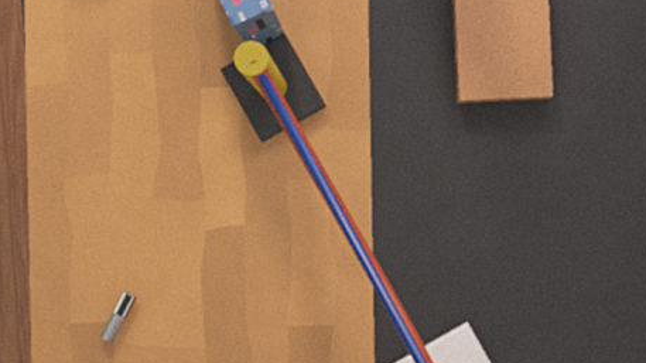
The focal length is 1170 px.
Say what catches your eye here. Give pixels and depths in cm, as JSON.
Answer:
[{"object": "box", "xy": [501, 6], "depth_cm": 114.0}]

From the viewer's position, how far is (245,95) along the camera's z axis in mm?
1157

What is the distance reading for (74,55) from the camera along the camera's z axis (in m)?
1.177

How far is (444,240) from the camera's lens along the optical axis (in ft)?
3.824

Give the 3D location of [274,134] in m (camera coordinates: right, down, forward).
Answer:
(-0.047, -0.046, 1.157)

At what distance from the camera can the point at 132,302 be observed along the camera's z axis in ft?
3.811

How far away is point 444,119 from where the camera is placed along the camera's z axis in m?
1.167

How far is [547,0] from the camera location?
3.737 feet

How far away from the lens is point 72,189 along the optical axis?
117.5cm

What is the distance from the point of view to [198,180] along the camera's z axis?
1172mm

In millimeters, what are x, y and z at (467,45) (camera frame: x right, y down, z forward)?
(141, -133, 1141)
